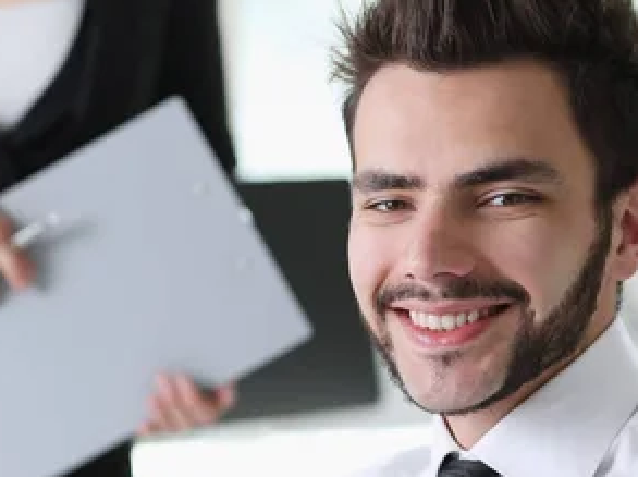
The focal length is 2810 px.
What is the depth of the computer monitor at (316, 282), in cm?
331.6
